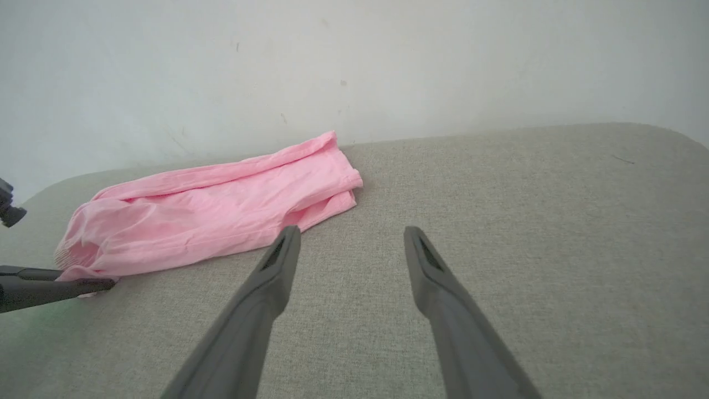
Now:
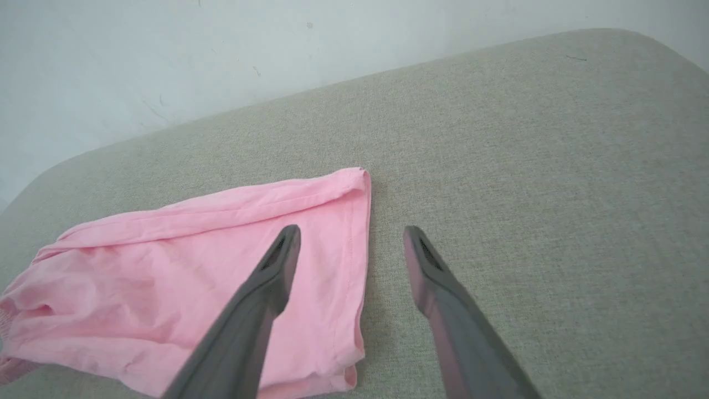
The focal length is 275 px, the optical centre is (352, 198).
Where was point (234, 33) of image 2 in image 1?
[268, 81]
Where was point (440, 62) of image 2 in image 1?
[474, 140]
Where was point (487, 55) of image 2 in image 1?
[525, 141]
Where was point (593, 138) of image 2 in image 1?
[650, 266]
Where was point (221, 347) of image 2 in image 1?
on the gripper
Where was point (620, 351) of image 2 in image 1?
out of view
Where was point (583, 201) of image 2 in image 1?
[643, 352]
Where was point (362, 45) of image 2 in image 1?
[393, 108]
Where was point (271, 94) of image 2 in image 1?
[294, 141]
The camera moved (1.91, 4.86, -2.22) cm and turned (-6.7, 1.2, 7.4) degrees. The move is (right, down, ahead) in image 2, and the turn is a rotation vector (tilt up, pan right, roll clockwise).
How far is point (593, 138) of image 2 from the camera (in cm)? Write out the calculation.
In image 1: (650, 266)
Lens distortion: too large to triangulate
Depth by eye ~ 22.0 cm
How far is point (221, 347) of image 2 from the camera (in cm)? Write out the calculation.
In image 1: it moves with the camera, so can't triangulate
Depth by eye ~ 6.0 cm
